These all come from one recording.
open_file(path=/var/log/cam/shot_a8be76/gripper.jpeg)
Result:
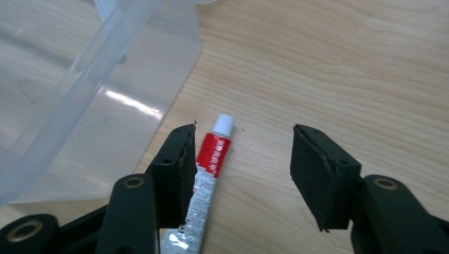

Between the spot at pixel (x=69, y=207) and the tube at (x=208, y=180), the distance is 11 cm.
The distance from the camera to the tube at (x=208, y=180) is 16 cm.
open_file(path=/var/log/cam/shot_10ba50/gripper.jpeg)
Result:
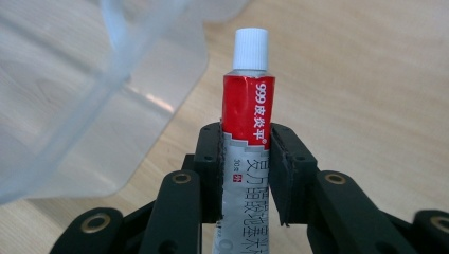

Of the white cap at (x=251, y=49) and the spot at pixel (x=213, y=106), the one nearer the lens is the white cap at (x=251, y=49).
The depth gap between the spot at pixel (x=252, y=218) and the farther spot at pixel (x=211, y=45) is 14 cm.
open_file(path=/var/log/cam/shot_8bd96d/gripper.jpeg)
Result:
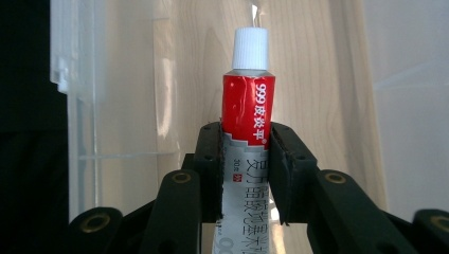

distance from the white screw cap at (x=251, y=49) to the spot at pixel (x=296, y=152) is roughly 4 cm
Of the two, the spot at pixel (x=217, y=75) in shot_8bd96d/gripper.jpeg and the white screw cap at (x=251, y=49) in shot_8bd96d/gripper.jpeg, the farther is the spot at pixel (x=217, y=75) in shot_8bd96d/gripper.jpeg.
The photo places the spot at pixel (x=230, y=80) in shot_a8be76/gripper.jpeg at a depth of 20 cm.
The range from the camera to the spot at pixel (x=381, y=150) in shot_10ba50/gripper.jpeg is 19 cm.
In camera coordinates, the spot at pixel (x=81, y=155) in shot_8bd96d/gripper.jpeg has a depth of 20 cm.
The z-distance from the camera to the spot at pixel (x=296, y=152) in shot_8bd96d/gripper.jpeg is 8 cm.
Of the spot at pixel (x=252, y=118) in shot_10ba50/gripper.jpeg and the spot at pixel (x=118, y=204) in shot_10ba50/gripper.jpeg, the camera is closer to the spot at pixel (x=252, y=118) in shot_10ba50/gripper.jpeg.
